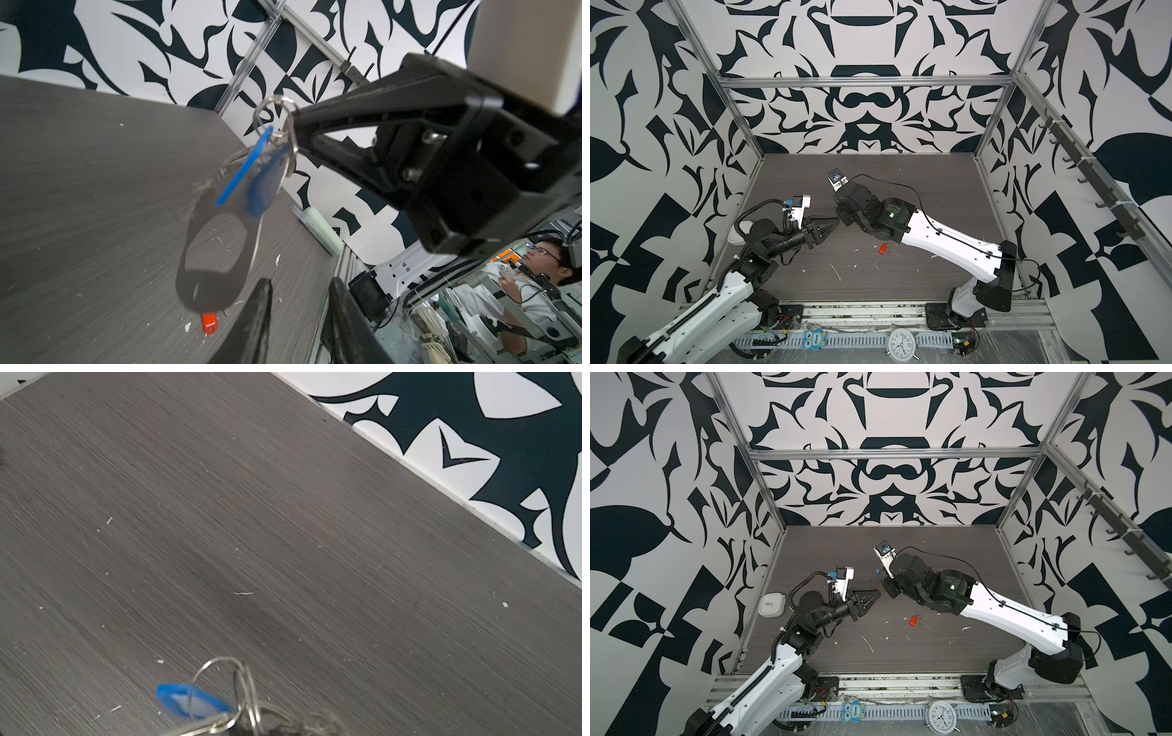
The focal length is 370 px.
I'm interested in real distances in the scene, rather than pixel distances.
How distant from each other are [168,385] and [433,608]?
19.68 inches

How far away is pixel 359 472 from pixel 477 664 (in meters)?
0.29

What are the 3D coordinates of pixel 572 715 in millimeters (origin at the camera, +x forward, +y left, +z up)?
(490, -337, -181)

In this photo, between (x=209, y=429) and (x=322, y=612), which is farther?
(x=209, y=429)

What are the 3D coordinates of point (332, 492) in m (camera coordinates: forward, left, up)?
(0.554, -0.058, 0.086)

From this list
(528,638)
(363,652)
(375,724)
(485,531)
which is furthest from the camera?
(485,531)

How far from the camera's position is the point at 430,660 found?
1.549 feet

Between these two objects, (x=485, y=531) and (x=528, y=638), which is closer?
(x=528, y=638)

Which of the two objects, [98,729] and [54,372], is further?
[54,372]

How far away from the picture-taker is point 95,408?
517 mm

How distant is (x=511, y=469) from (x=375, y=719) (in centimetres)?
39.0

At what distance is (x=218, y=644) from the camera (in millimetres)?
416

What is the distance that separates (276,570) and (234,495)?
0.12m

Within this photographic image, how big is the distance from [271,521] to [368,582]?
0.15m

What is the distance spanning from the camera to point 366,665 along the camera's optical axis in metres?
0.45

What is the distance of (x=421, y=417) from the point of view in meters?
0.58

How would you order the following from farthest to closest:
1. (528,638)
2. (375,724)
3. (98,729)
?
1. (528,638)
2. (375,724)
3. (98,729)

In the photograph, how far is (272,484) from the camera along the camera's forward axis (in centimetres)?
53.3

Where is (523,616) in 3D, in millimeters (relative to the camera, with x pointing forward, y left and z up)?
(538, -311, -78)

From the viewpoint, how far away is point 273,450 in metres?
0.56

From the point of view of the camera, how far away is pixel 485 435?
0.55 meters

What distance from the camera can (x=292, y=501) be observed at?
1.734 feet

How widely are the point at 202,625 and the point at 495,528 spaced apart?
0.46 m
